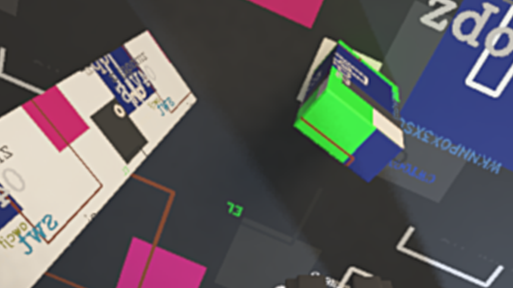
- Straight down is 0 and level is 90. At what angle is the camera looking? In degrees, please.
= 29
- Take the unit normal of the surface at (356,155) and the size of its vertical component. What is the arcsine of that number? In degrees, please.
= 90
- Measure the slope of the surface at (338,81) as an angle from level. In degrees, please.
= 90
